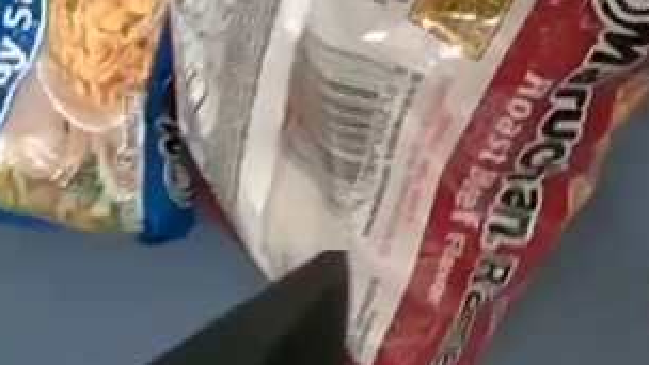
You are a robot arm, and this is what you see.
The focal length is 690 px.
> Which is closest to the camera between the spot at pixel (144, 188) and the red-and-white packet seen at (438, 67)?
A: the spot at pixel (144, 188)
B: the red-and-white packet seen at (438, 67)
B
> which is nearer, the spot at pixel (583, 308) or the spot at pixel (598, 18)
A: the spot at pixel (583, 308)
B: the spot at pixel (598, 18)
B
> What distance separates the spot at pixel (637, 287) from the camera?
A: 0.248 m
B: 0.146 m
B
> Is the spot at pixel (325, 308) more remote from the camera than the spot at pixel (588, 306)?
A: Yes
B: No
B
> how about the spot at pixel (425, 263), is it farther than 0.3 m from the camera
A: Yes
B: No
B
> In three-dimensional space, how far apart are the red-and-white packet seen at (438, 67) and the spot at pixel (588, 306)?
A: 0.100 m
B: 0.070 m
B
